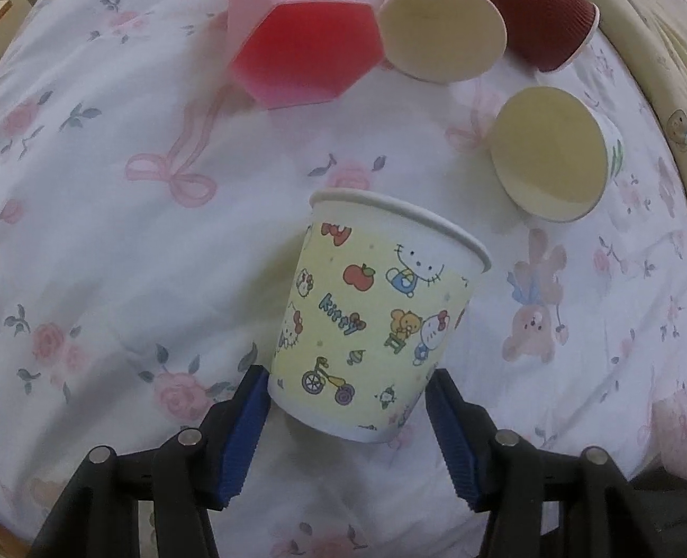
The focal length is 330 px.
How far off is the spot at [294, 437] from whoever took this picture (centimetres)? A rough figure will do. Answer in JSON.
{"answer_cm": 13}
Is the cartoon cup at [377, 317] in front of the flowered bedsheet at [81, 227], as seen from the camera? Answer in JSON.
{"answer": true}
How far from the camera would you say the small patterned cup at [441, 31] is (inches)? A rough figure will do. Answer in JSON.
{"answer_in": 5}
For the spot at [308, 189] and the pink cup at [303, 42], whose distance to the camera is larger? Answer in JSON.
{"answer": "spot at [308, 189]"}
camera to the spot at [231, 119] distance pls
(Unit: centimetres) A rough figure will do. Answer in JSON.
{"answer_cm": 14}
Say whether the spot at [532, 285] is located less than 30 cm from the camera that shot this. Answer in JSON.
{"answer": true}
